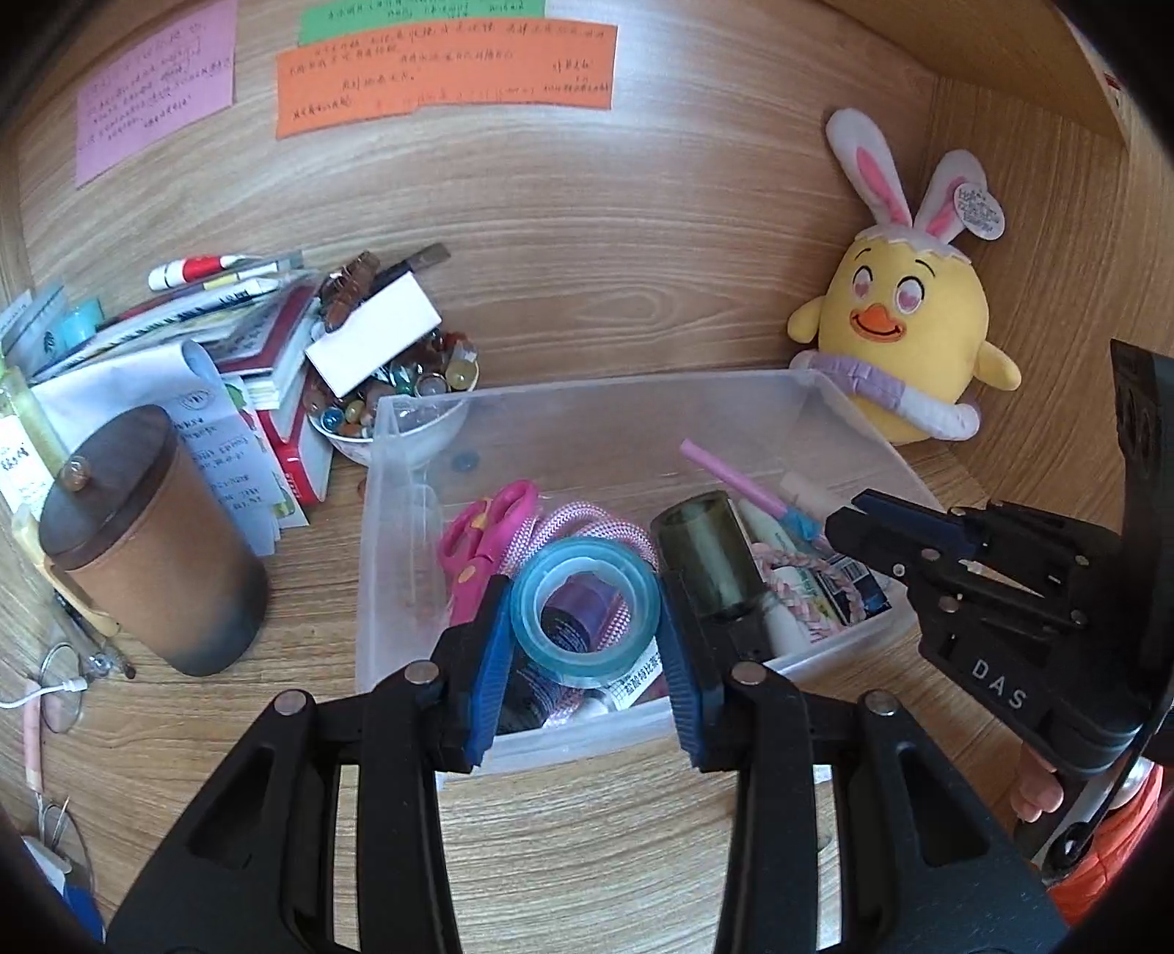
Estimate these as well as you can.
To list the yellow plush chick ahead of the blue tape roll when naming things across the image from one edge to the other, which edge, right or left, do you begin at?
right

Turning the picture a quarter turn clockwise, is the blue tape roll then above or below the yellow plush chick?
above

